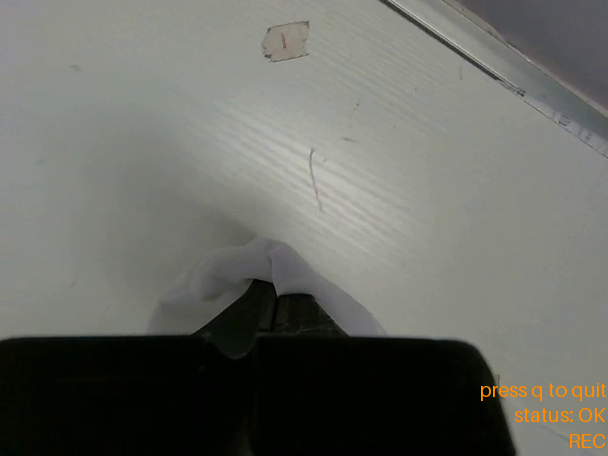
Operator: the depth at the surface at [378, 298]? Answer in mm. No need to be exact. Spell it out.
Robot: Two hundred forty-two millimetres.
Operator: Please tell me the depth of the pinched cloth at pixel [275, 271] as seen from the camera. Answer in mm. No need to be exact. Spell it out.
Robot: One hundred thirty-five millimetres.
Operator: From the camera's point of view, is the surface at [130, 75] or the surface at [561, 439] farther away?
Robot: The surface at [561, 439].
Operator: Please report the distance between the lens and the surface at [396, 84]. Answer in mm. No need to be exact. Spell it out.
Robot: Two hundred thirty-one millimetres.
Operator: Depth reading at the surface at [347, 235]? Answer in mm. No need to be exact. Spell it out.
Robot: Two hundred thirty-seven millimetres.
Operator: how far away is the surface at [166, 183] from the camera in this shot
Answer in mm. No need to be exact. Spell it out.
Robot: Two hundred twenty-three millimetres.
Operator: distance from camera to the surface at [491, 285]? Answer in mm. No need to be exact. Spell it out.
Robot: Two hundred forty-nine millimetres.
